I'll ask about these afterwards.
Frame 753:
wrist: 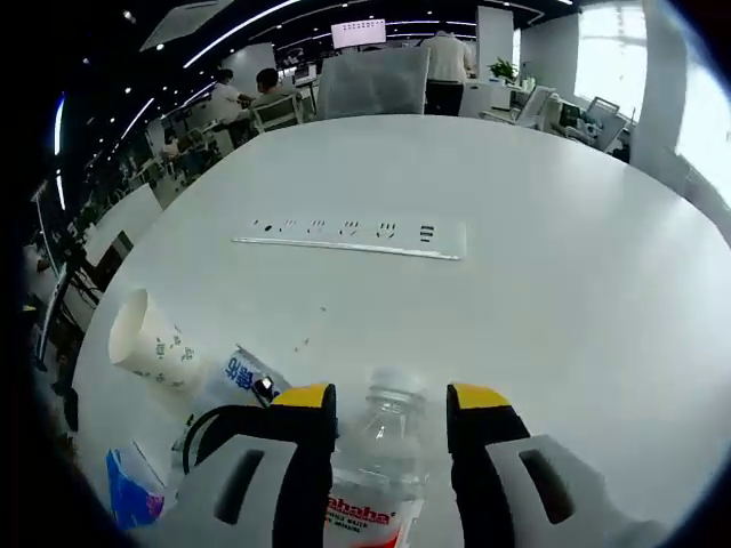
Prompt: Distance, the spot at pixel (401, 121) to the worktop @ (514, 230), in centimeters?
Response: 50.2 centimeters or so.

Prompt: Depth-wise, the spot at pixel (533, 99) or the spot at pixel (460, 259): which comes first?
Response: Closer: the spot at pixel (460, 259)

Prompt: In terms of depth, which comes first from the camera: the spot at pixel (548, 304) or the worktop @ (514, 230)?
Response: I'd say the spot at pixel (548, 304).

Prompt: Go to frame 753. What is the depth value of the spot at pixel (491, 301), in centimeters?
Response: Looks like 19.4 centimeters.

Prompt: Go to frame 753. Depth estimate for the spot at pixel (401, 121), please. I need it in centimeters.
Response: Around 56.3 centimeters.

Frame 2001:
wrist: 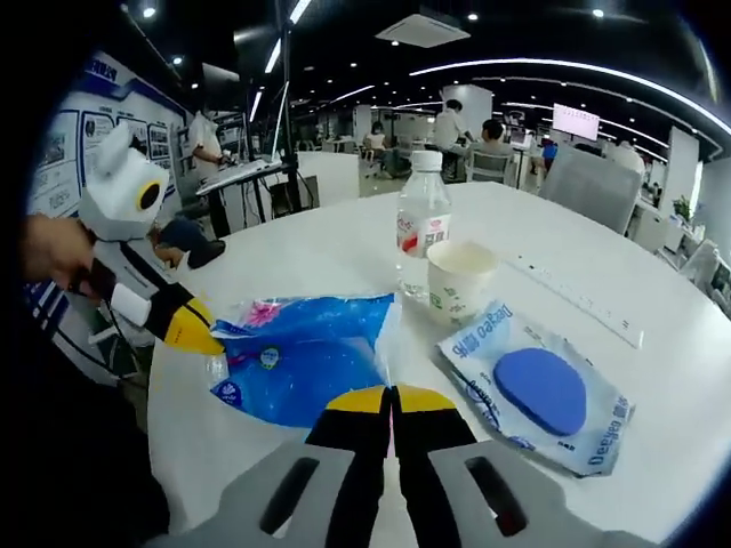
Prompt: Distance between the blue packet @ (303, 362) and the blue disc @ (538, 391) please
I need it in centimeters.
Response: 20.1 centimeters or so.

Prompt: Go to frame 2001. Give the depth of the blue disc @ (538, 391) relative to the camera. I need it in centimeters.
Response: Maybe 17.2 centimeters.

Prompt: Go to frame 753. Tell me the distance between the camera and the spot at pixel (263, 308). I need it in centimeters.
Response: It's 21.0 centimeters away.

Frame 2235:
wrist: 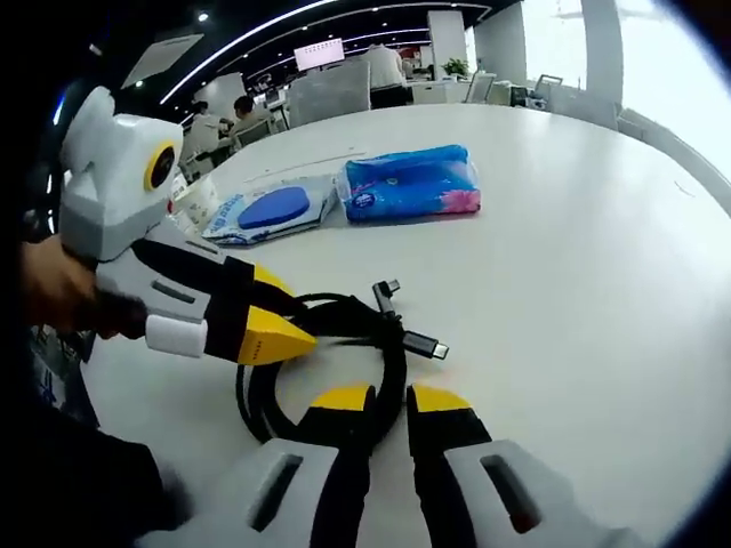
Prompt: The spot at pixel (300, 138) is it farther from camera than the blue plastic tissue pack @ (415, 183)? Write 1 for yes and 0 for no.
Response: 1

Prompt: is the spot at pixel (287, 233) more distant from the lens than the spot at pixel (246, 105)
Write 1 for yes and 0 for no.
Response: 0

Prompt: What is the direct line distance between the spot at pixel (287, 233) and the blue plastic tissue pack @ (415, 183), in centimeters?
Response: That's roughly 14.9 centimeters.

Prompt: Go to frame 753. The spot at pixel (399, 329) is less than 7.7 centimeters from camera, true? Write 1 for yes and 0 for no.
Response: 0

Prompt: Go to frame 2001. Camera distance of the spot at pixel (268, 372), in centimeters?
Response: About 14.9 centimeters from the camera.

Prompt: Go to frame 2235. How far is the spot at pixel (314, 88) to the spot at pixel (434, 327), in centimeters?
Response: Looks like 123.9 centimeters.

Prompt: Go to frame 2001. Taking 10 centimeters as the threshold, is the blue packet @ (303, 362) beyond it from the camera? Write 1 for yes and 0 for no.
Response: 1

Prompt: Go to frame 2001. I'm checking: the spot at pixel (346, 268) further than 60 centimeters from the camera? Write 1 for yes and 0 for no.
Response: 0

